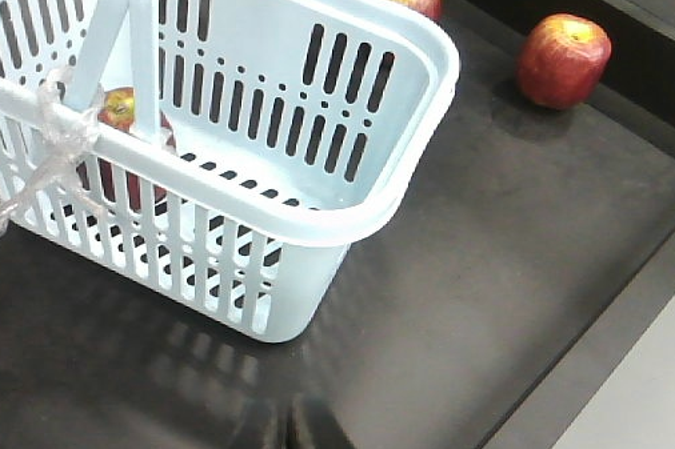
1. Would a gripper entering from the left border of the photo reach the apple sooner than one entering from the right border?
no
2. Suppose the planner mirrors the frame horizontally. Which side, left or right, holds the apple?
left
